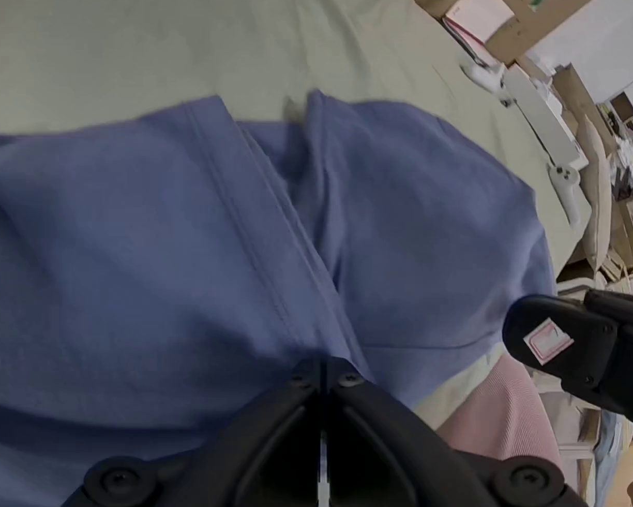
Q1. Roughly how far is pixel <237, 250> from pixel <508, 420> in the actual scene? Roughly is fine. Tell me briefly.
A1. Pixel <237, 250> and pixel <508, 420> sit about 212 millimeters from each other.

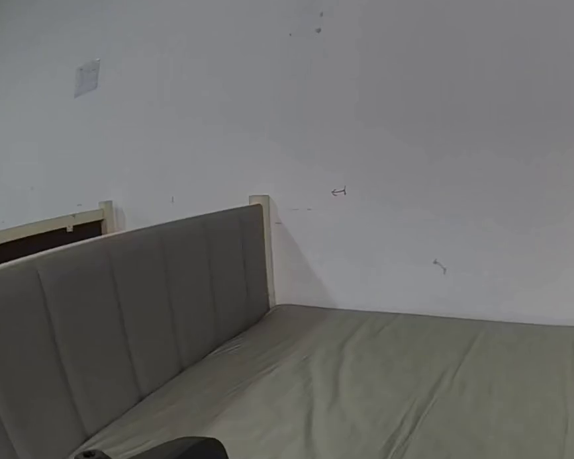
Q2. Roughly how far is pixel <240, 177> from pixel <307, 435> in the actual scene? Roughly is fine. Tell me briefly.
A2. Pixel <240, 177> and pixel <307, 435> sit about 940 millimeters from each other.

